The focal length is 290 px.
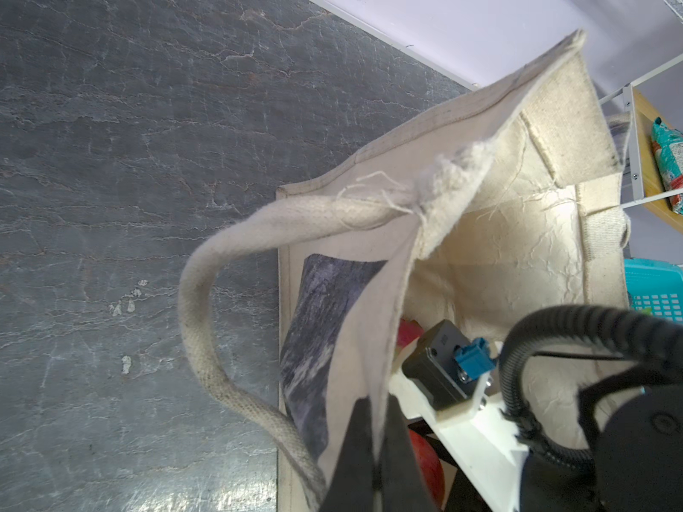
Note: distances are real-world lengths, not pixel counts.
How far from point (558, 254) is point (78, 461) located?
42.7cm

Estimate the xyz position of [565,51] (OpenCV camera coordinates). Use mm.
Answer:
(82, -70, 96)

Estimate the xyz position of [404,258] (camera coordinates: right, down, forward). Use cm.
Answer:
(2.0, 0.1, 8.7)

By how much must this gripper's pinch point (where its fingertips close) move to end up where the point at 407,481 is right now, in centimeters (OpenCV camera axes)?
(0.5, -0.4, -3.2)

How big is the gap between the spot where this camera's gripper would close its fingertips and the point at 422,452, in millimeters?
172

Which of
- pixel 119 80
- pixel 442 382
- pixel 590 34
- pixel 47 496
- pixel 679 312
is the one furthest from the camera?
pixel 679 312

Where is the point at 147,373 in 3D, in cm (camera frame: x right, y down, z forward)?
(-17.3, 9.9, 28.2)

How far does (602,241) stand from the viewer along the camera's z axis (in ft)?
0.704

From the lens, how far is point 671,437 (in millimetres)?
76

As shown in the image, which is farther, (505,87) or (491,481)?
(491,481)

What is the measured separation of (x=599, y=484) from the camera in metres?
0.082

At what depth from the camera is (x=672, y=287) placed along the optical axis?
50.8 cm

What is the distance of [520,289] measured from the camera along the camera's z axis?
259 mm

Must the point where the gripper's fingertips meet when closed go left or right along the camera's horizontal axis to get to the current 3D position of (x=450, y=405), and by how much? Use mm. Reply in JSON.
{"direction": "right", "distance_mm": 46}

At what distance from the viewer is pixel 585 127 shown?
12.0 cm

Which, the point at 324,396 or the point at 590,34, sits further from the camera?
the point at 590,34

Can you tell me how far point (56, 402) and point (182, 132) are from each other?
0.252 m

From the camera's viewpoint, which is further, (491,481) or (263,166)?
(263,166)

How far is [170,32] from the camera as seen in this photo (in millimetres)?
346

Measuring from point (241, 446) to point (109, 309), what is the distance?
0.560ft

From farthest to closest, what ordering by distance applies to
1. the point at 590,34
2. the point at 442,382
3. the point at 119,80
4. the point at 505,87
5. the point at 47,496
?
the point at 590,34, the point at 119,80, the point at 47,496, the point at 442,382, the point at 505,87

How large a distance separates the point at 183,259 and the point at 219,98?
18.1 cm

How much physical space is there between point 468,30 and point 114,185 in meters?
0.544

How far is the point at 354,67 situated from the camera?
16.98 inches

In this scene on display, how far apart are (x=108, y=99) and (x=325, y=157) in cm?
22.6

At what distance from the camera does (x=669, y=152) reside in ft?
1.246

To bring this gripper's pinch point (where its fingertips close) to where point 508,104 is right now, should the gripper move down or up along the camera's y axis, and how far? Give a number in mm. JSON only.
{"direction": "up", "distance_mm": 100}
